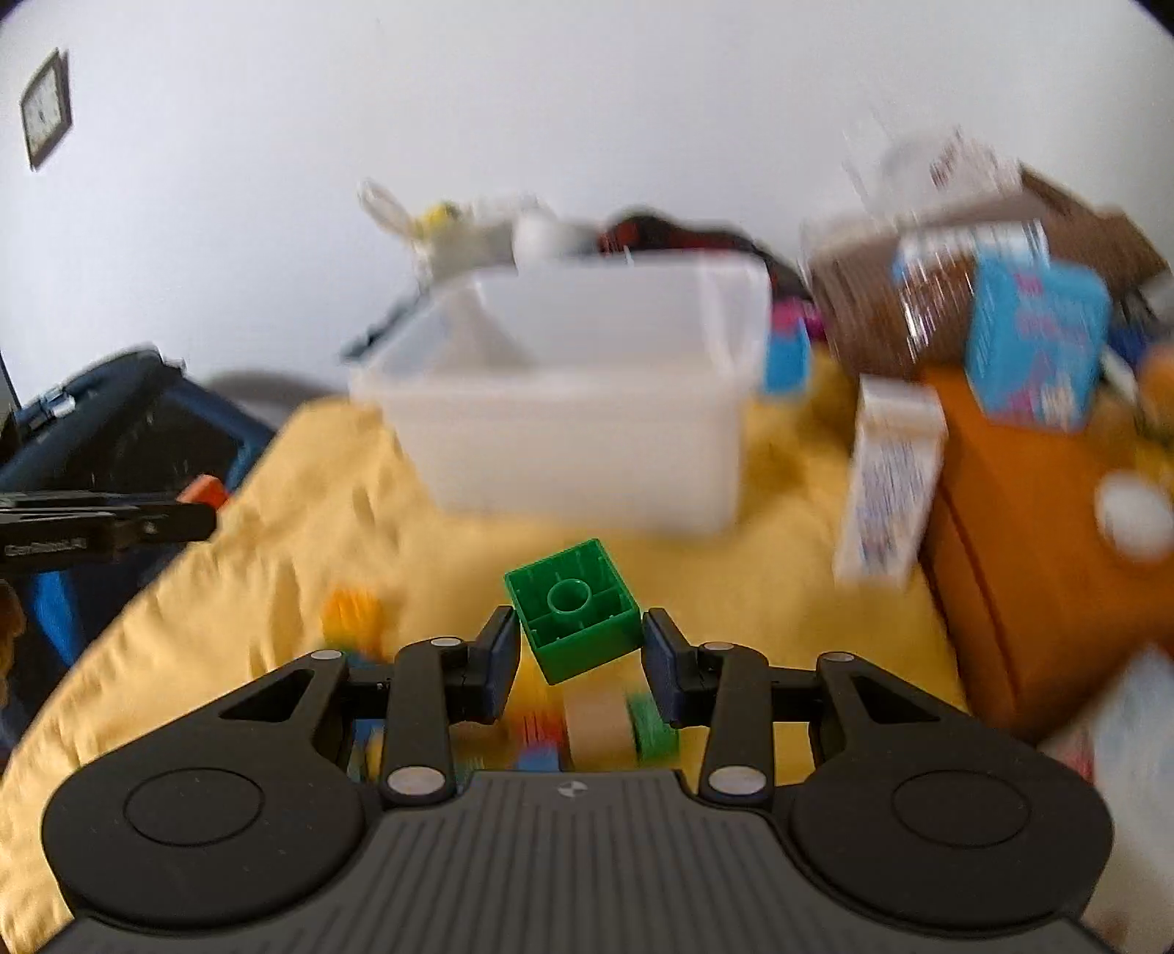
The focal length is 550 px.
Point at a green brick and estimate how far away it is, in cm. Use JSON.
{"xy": [577, 608], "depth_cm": 14.4}
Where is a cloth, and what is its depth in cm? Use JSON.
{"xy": [293, 558], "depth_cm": 39.6}
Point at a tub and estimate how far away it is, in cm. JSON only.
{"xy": [587, 410], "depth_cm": 30.0}
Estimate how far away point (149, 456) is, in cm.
83.5
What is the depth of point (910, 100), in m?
0.44
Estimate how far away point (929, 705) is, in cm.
6.6
